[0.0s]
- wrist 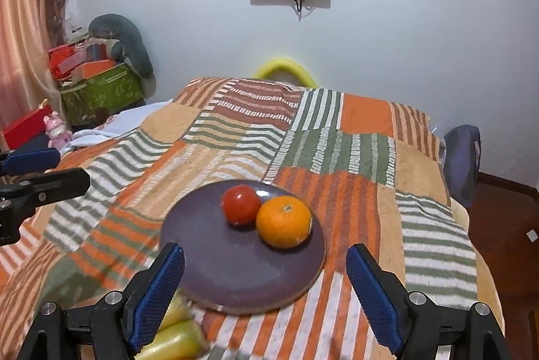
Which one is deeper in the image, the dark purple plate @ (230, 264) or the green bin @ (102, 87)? green bin
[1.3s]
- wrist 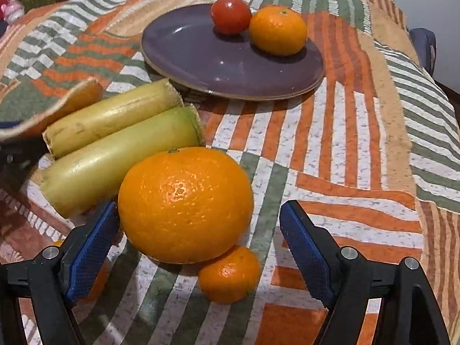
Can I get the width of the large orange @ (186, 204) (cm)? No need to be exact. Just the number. 6
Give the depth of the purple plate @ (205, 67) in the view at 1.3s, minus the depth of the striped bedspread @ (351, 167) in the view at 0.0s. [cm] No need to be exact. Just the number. -16
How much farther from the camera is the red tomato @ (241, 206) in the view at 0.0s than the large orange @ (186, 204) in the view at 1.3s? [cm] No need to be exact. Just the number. 20
